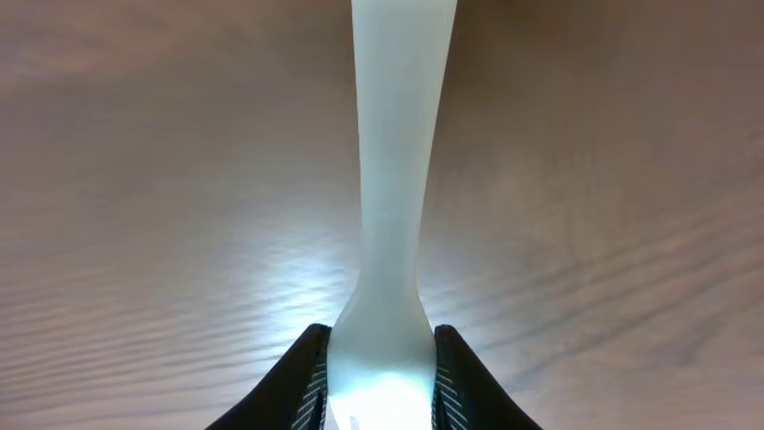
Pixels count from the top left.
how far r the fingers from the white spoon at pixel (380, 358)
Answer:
1 millimetre
